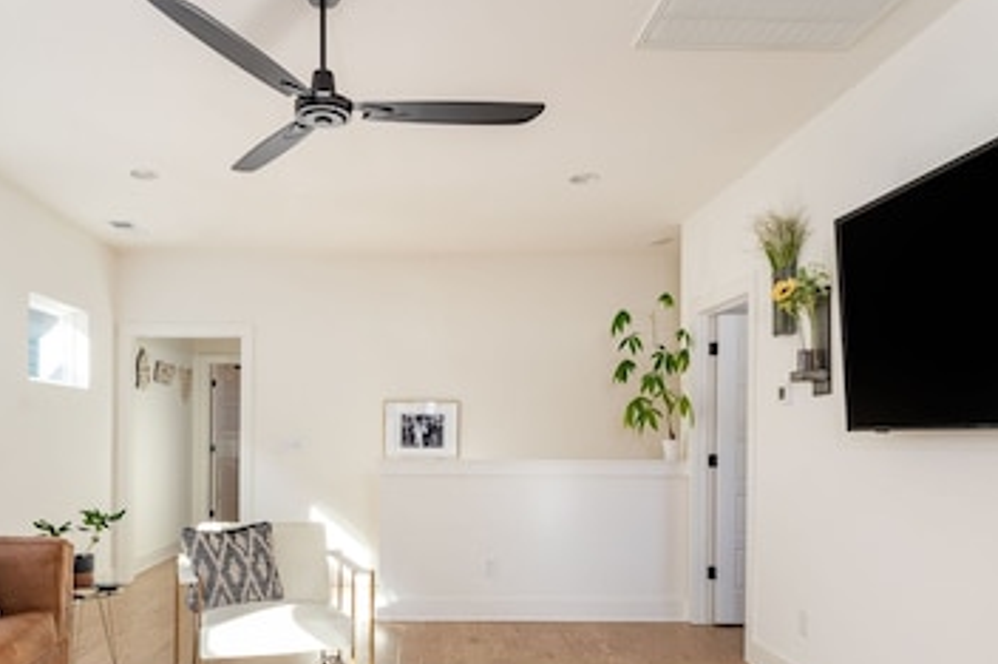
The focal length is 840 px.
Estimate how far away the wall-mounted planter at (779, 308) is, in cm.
402.3
